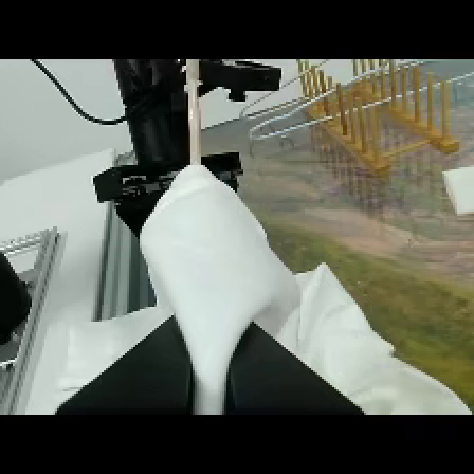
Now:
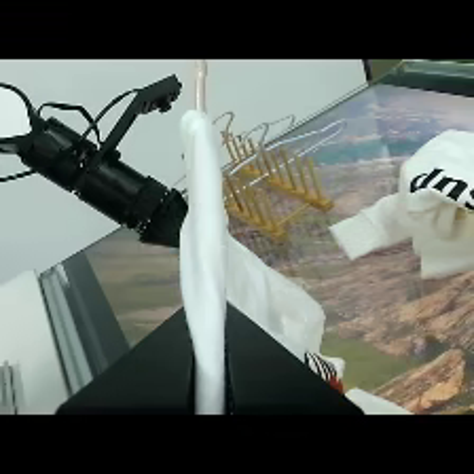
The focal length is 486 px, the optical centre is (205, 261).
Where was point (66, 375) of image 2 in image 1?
[104, 259]
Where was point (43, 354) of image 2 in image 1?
[90, 233]
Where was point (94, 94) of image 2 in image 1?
out of view
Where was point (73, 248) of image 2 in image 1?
hidden
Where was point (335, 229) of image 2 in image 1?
[451, 176]
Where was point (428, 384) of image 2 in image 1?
out of view
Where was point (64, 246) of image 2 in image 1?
hidden
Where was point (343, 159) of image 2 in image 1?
out of view
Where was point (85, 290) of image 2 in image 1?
hidden
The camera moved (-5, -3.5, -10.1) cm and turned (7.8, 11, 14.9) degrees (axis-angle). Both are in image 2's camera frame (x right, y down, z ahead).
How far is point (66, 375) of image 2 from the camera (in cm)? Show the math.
Same point in image 1: (104, 259)
Lens distortion: small
Without the rotation = (104, 259) rotated by (-7.8, -11, -14.9) degrees = (12, 368)
Shift in x = 12 - 66 = -54 px
Pixels from centre = 12 - 205 = -193 px
Depth = (focal length · move right - pixels from centre · move ahead) / shift = (486 · (-5) - (-193) · (-10.1)) / (-54) = (-2430 - 1949.3) / (-54) = -4379.3 / (-54) = 81.1 cm
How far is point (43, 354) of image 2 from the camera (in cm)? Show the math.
Same point in image 1: (90, 233)
Lens distortion: small
Without the rotation = (90, 233) rotated by (-7.8, -11, -14.9) degrees = (-9, 345)
Shift in x = -9 - 43 = -52 px
Pixels from centre = -9 - 205 = -214 px
Depth = (focal length · move right - pixels from centre · move ahead) / shift = (486 · (-5) - (-214) · (-10.1)) / (-52) = (-2430 - 2161.4) / (-52) = -4591.4 / (-52) = 88.3 cm
